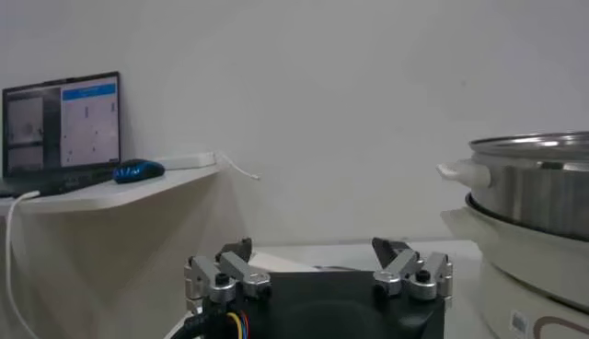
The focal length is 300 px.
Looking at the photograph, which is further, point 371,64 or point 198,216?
point 198,216

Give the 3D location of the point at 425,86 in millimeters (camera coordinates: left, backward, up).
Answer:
(-252, -591, 169)

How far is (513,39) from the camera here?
55.2cm

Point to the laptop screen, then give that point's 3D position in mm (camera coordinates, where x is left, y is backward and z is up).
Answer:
(63, 122), at (573, -731, 120)

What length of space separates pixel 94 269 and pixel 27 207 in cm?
49.7

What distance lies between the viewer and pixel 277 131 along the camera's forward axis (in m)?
0.658

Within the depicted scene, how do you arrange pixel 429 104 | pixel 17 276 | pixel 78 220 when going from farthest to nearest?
pixel 17 276 > pixel 78 220 > pixel 429 104

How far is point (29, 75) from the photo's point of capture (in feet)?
2.498

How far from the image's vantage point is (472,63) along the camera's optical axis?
0.570 meters

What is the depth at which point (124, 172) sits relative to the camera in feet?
1.606

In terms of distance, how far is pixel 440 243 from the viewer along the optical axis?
0.628 meters

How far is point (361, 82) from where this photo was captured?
0.612 meters

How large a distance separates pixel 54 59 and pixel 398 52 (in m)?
0.815

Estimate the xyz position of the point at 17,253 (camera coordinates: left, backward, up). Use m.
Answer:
(0.794, -0.852, -0.231)

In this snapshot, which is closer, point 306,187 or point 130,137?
point 306,187

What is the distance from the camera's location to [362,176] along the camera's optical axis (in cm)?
64.1

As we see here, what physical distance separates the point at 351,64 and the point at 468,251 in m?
0.433

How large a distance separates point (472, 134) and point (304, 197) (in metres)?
0.363
